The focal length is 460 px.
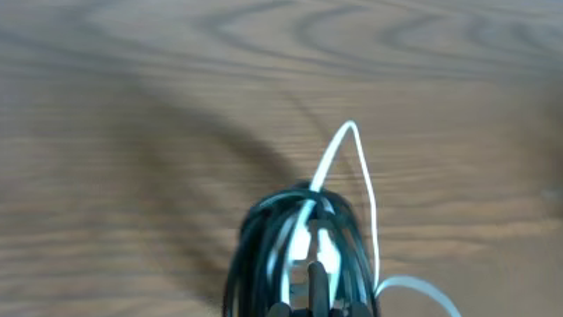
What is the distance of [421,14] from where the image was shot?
535mm

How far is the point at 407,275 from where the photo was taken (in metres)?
0.393

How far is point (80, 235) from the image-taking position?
32.6cm

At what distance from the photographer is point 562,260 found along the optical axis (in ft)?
1.499

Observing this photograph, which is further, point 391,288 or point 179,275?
point 391,288

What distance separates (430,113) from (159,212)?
29.5 cm

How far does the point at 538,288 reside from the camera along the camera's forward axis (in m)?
0.434

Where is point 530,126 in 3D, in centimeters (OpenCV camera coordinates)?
(29.9, -3.9, 52.1)

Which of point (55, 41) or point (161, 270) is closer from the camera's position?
point (161, 270)

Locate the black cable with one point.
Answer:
(254,245)

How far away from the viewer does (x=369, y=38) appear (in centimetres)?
49.1

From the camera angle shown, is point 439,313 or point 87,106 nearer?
point 87,106

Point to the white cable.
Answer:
(324, 165)

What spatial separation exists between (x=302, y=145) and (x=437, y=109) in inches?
6.81

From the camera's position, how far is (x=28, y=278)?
12.06 inches

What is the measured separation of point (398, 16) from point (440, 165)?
0.614 feet

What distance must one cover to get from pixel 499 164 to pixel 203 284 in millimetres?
341

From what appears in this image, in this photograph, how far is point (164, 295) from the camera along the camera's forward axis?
327 mm

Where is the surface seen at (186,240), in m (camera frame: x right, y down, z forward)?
(-0.070, 0.062, 0.347)
